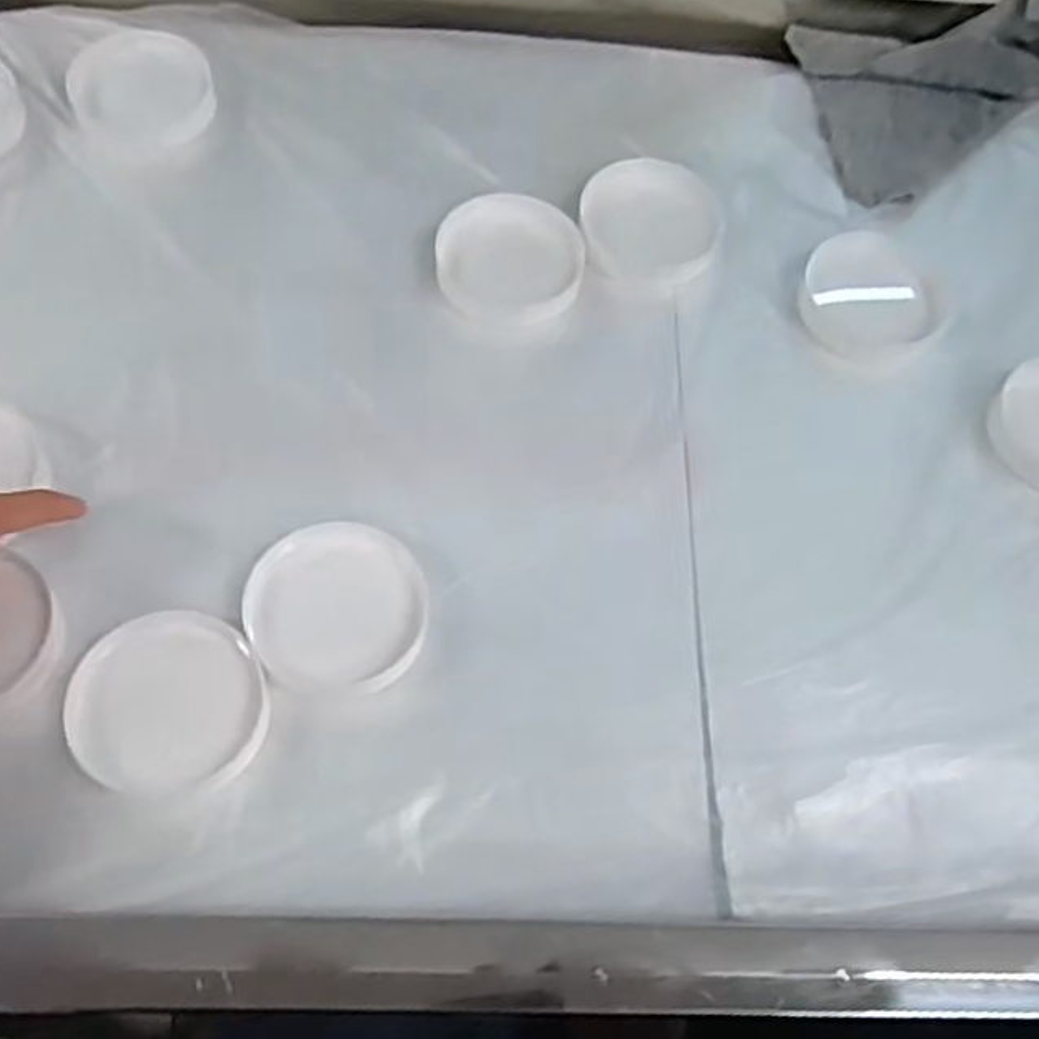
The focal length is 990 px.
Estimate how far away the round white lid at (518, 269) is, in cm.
52.3
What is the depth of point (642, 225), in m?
0.537
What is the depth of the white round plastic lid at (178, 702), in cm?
40.9
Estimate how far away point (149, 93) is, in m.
0.558
